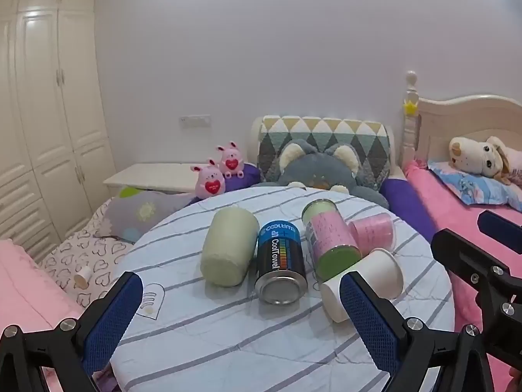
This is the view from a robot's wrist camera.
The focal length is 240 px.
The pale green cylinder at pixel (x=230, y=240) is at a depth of 32 cm.
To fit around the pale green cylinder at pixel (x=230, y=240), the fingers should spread 7 cm.
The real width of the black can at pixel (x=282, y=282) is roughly 6 cm.
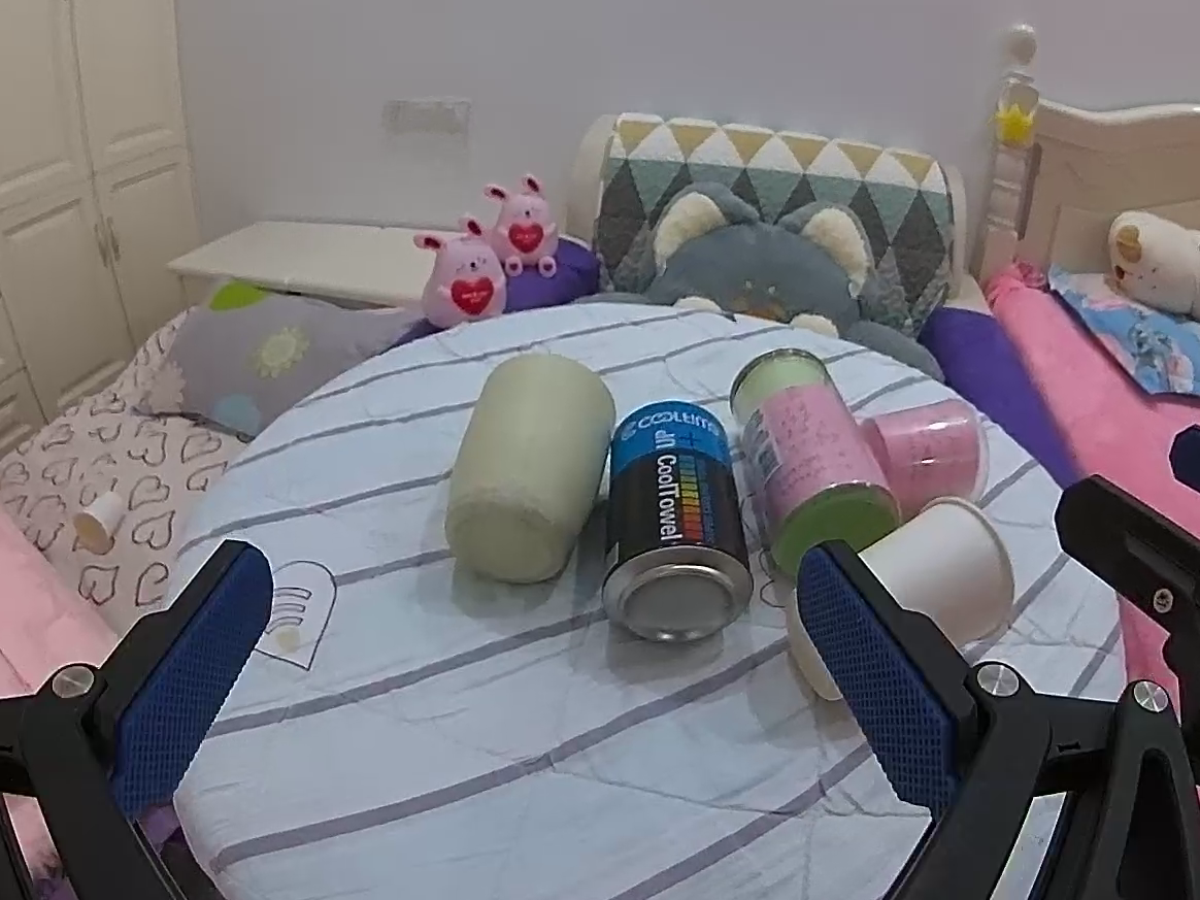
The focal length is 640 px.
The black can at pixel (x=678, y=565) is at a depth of 24 cm.
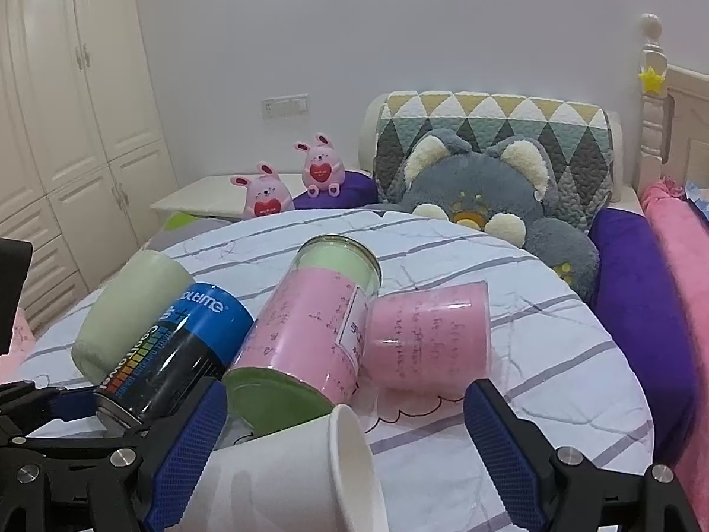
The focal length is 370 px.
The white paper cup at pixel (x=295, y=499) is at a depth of 11 cm.
